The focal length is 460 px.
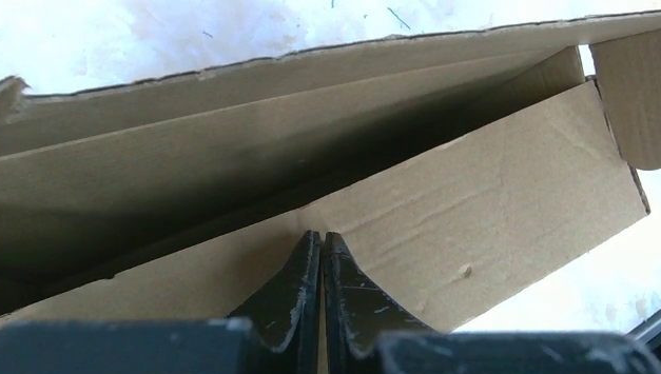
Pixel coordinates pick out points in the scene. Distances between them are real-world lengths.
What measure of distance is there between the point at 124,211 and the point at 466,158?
143 mm

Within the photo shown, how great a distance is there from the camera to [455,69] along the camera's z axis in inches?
6.64

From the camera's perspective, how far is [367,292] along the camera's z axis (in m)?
0.095

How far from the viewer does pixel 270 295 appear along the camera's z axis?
92mm

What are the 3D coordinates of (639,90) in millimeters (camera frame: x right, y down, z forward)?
(109, -34, 161)

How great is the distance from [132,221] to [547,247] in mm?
181

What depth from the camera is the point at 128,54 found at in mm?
295

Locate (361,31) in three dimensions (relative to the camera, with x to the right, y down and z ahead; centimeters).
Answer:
(2.3, -12.1, 35.3)

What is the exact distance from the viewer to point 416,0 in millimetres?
372

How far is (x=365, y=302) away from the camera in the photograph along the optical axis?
0.089 meters

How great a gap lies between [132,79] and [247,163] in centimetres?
15.1

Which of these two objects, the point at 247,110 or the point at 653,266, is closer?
the point at 247,110

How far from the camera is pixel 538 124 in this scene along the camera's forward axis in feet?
0.573

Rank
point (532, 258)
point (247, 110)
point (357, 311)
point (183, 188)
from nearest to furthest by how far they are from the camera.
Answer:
point (357, 311), point (247, 110), point (532, 258), point (183, 188)

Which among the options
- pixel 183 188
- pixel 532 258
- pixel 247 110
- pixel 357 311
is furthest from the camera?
pixel 183 188

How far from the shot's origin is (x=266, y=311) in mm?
84

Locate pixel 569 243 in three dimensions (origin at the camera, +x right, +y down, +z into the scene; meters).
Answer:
(0.089, 0.021, 0.171)

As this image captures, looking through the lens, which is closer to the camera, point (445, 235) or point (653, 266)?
point (445, 235)

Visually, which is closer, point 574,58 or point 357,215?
point 357,215

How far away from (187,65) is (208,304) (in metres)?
0.212

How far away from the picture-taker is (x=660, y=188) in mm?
444

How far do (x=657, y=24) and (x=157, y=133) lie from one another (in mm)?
155

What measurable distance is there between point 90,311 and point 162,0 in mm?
242
